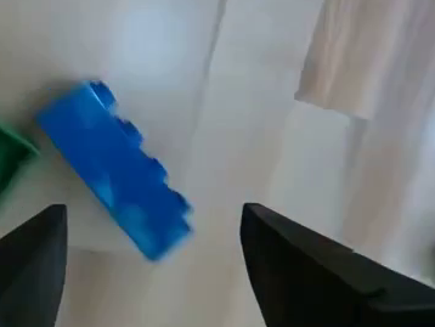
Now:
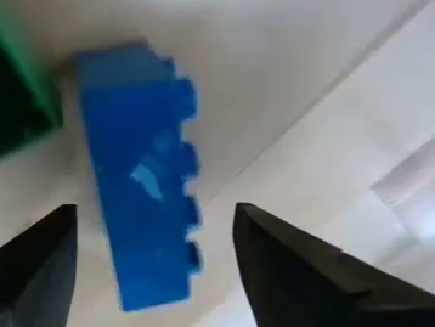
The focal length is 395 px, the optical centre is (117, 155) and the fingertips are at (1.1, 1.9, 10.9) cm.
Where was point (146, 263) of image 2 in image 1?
[147, 219]
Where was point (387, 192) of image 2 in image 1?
[311, 95]
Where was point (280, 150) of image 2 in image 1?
[208, 105]
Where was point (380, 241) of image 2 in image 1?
[336, 135]
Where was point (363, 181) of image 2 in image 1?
[287, 95]
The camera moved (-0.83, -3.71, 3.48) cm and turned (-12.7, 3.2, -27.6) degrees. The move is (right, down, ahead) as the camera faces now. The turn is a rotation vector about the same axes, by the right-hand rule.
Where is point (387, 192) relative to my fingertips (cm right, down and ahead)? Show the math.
Match in image 1: (311, 95)
Lens distortion: small
Without the rotation = (311, 95) rotated by (12.7, -3.2, 27.6) degrees = (317, 102)
Parallax in y = 102 - 192 = -90 px
Pixels from centre = 102 - 155 = -53 px
Depth = (focal length * move down - pixels from centre * move ahead) / parallax = (395 * (-3.71) - (-53) * 3.48) / (-90) = (-1465.45 - (-184.44)) / (-90) = -1281.01 / (-90) = 14.2 cm
Right of the camera = (x - centre x) * depth / focal length = (387 - 117) * 14.2 / 395 = 9.7 cm
Down from the camera = (y - centre y) * depth / focal length = (192 - 155) * 14.2 / 395 = 1.3 cm
From the fingertips = (right, down, depth) - fingertips = (9.7, 1.3, 14.2) - (1.1, 1.9, 10.9) = (8.6, -0.6, 3.3) cm
If I closed now, would that point be between the fingertips? no
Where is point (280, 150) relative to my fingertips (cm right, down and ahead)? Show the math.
Match in image 1: (208, 105)
Lens distortion: small
Without the rotation = (208, 105) rotated by (12.7, -3.2, 27.6) degrees = (223, 62)
Parallax in y = 62 - 150 = -88 px
Pixels from centre = 62 - 155 = -93 px
Depth = (focal length * move down - pixels from centre * move ahead) / parallax = (395 * (-3.71) - (-93) * 3.48) / (-88) = (-1465.45 - (-323.64)) / (-88) = -1141.81 / (-88) = 13.0 cm
Right of the camera = (x - centre x) * depth / focal length = (280 - 117) * 13.0 / 395 = 5.4 cm
Down from the camera = (y - centre y) * depth / focal length = (150 - 155) * 13.0 / 395 = -0.2 cm
From the fingertips = (right, down, depth) - fingertips = (5.4, -0.2, 13.0) - (1.1, 1.9, 10.9) = (4.3, -2.1, 2.1) cm
If I closed now, would that point be between the fingertips? no
